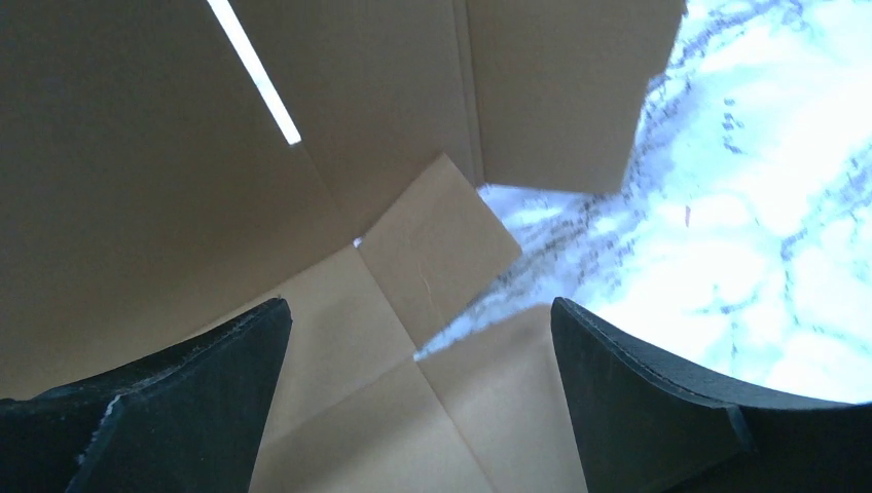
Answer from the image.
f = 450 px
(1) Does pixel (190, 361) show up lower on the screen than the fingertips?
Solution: Yes.
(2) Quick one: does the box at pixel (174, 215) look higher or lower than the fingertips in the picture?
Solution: Higher.
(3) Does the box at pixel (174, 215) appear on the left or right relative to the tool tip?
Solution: Left.
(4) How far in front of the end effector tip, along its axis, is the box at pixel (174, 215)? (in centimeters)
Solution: 2.1 cm.
